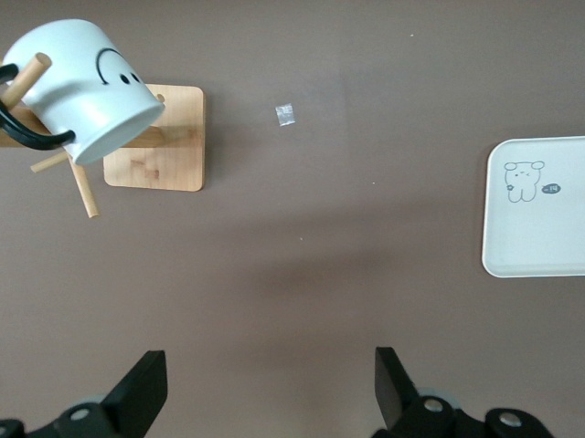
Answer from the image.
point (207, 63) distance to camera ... 53 cm.
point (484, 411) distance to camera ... 63 cm.
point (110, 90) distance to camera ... 28 cm.
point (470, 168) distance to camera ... 55 cm.
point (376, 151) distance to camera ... 55 cm.
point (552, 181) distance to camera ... 54 cm.
